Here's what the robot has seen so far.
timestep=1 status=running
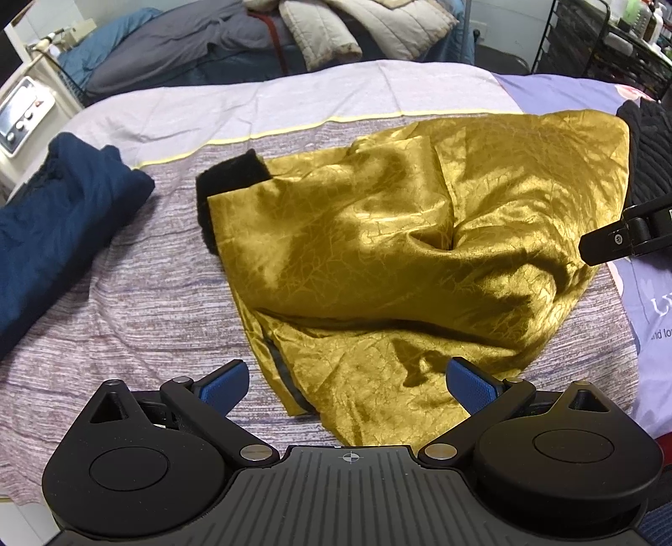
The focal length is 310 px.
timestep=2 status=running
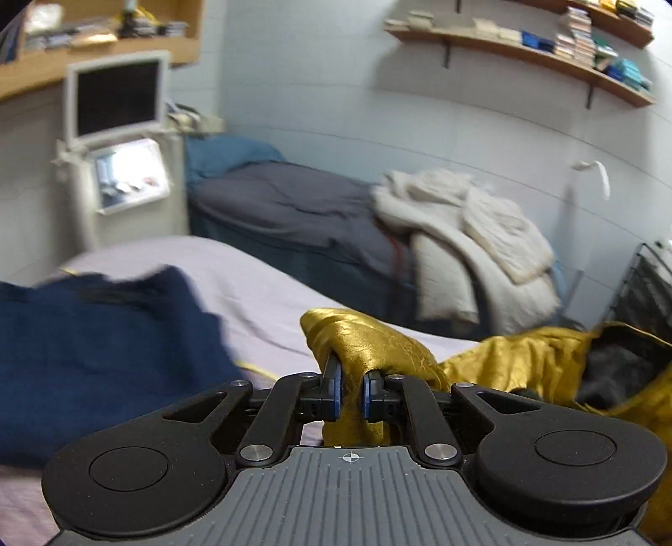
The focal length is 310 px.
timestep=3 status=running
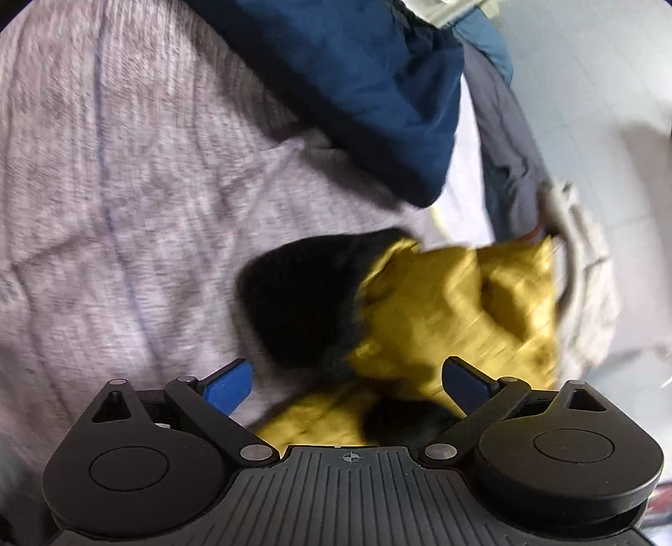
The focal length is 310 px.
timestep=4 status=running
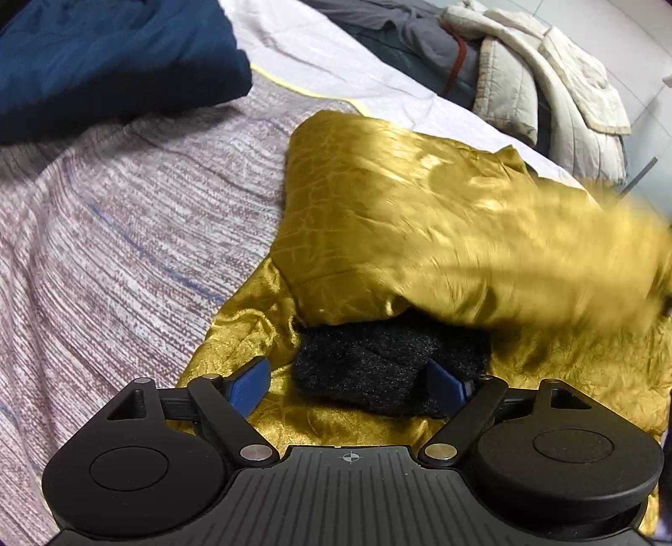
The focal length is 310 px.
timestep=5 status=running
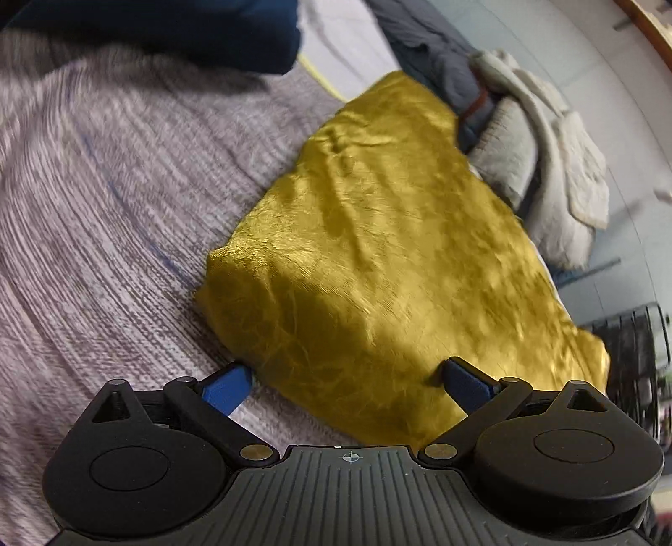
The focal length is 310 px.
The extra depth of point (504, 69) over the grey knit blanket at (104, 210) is 473 millimeters.
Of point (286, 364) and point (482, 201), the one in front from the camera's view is point (286, 364).
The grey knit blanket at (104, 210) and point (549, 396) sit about 222 millimeters from each other.
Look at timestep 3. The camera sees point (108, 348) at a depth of 137 millimeters.
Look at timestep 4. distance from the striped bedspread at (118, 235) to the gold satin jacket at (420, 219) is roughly 193 millimeters
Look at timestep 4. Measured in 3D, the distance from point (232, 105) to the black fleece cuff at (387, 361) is 275 millimeters.
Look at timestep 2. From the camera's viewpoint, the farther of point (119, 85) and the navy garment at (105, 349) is point (119, 85).
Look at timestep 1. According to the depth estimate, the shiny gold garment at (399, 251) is 205 millimeters from the camera.
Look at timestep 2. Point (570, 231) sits 1133 millimeters from the camera.
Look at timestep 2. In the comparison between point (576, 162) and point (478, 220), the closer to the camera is point (478, 220).
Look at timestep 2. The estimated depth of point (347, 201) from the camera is 1196 millimeters.
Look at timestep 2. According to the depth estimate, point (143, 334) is 369 millimeters from the camera.
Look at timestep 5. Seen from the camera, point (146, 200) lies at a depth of 150 millimeters.
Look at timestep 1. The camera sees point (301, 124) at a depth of 446 millimeters.
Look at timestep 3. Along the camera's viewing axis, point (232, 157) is 209 millimeters out.
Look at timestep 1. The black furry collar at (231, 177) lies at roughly 351 millimeters from the camera.
